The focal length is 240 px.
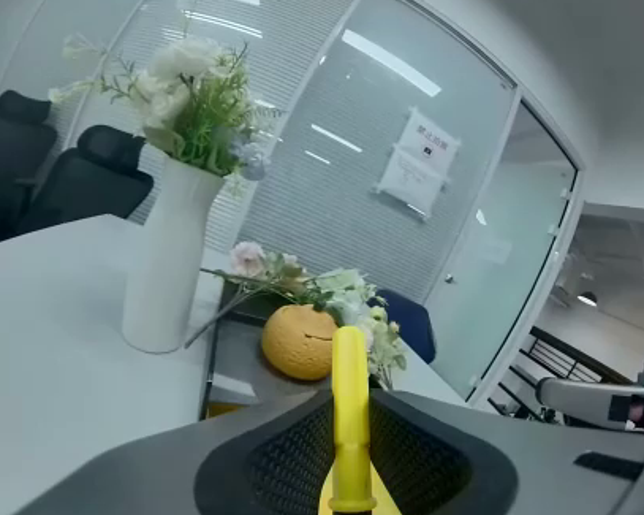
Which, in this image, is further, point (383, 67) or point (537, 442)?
point (383, 67)

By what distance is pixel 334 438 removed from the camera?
94 mm

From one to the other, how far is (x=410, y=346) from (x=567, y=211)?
69.65 inches

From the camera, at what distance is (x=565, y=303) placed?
3183 millimetres

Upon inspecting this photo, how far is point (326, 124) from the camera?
1.066 m

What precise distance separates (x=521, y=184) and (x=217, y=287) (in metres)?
2.129

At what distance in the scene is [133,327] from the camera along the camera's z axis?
25.7cm

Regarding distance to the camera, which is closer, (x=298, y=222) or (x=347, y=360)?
(x=347, y=360)

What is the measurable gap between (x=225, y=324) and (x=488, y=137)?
5.296 ft

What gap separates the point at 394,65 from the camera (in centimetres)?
103.5

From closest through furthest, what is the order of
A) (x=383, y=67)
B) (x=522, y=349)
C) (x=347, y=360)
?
(x=347, y=360) → (x=383, y=67) → (x=522, y=349)

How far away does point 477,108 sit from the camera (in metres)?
1.112

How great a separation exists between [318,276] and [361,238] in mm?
850

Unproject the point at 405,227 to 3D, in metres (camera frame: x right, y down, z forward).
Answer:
(0.441, -0.163, 1.210)

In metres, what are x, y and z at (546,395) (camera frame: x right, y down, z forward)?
(0.184, 0.114, 0.128)

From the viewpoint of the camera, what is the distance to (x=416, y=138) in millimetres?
1113

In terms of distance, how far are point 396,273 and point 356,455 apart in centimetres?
123.5

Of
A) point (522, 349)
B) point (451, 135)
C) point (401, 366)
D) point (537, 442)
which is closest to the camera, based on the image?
point (537, 442)

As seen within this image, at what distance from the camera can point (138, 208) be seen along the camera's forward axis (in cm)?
99.4

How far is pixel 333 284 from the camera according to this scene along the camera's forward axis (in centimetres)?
35.2

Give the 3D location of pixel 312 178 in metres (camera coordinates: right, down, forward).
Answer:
(-0.048, -0.375, 1.109)

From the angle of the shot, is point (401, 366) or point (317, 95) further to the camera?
point (317, 95)

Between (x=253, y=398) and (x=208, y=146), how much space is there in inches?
9.70
